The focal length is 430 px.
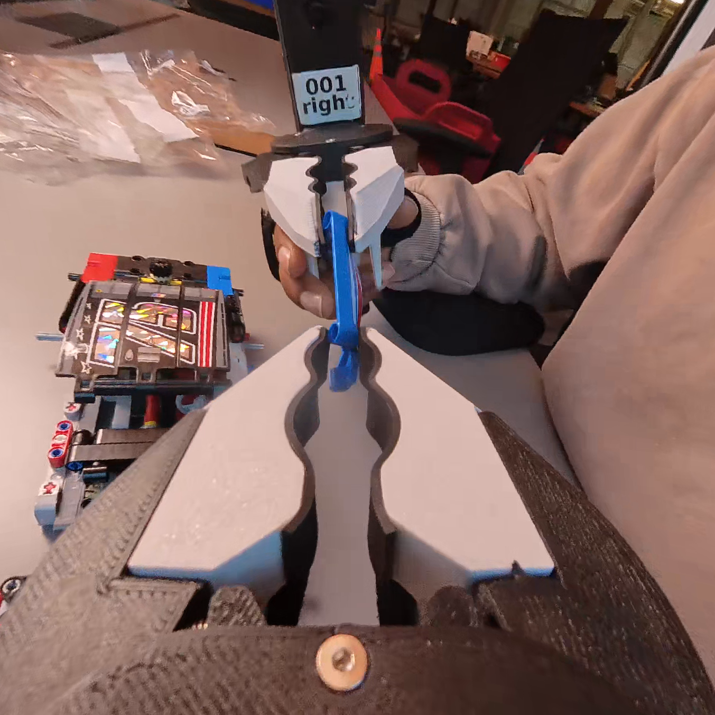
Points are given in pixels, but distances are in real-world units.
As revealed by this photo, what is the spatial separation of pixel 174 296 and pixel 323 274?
8.9 cm

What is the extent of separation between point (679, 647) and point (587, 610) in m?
0.01

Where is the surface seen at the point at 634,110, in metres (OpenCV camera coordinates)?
(0.223, -0.200, 0.361)

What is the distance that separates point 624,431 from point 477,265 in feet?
0.60

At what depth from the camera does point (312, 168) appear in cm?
21.2

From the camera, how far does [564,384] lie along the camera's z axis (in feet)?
1.15

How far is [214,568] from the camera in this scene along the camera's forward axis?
6.2 cm

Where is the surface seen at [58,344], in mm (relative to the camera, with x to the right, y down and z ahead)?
(-195, -9, 270)

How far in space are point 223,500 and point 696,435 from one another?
0.28m

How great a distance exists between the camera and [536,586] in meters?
0.06

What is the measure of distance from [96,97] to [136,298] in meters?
0.43

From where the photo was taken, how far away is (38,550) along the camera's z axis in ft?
0.59

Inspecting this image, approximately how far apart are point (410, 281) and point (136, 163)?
34.8 cm

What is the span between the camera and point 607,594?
0.06 m

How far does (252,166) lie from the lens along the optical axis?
0.747 ft

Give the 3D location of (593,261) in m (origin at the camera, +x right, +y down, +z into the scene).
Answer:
(0.207, -0.085, 0.388)

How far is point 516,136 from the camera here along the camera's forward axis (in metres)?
1.14

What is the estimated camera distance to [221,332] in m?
0.21
